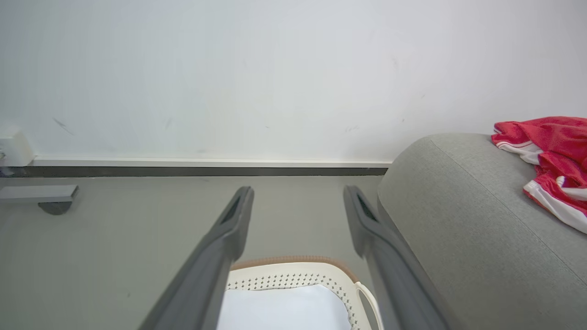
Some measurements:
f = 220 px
### Camera-wise, point x=516, y=267 or point x=59, y=188, which is closer?
point x=516, y=267

### Is point x=406, y=146 less than 400 mm from the camera?
no

### Determine whether point x=485, y=125 is positioned farther from the camera than point x=277, y=311.
yes

